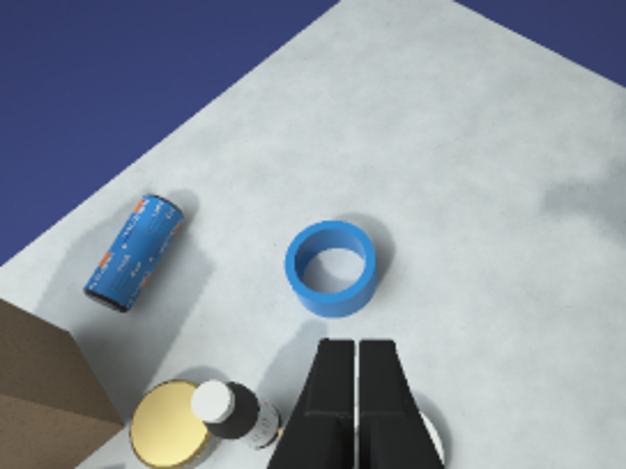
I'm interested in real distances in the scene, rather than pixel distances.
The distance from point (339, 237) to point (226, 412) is 0.241 m.
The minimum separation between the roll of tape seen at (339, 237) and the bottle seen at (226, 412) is 0.104 m.
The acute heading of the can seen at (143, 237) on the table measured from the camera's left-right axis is 67°.
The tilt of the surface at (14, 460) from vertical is 0°.
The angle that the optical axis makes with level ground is 60°.
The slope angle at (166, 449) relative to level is 0°.
